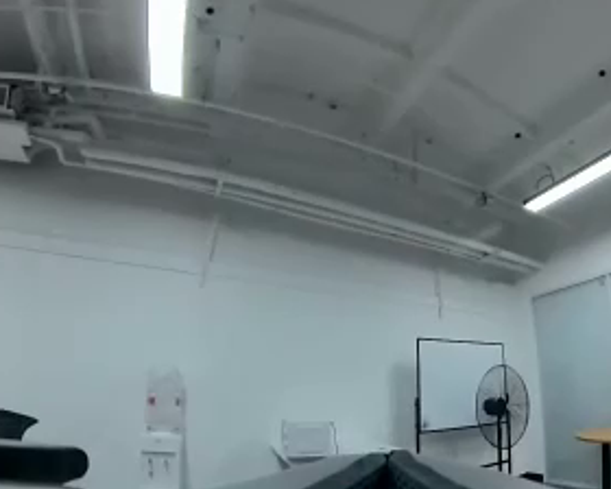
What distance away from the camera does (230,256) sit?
291.2 cm

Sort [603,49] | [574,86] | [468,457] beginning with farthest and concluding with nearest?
1. [468,457]
2. [574,86]
3. [603,49]

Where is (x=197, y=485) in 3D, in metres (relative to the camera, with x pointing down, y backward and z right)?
(1.713, -2.090, -0.887)

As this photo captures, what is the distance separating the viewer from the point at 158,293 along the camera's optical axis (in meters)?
2.626

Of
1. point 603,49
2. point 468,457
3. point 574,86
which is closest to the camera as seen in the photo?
point 603,49

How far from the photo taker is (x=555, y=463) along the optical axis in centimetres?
246.4

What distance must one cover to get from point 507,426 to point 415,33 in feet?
11.450

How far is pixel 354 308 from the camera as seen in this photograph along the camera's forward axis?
3027 mm

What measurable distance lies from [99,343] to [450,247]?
321.0 cm

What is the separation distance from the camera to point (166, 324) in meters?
2.543

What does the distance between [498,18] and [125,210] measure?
3.302 metres

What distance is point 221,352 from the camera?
100.77 inches

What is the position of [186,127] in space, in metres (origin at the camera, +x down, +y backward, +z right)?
(-0.961, -2.758, -0.996)

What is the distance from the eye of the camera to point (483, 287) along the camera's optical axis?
357.4 cm

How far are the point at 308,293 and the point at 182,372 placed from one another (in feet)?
4.051

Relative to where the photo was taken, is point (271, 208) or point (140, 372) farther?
point (271, 208)

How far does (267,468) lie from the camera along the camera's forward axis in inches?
89.09

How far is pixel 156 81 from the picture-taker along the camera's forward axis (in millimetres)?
1844

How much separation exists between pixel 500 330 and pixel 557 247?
125.8cm

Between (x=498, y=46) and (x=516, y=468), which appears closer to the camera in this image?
(x=498, y=46)

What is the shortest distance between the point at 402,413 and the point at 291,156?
272.8 cm

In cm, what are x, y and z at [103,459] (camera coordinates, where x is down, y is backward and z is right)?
(144.7, -201.1, -153.6)
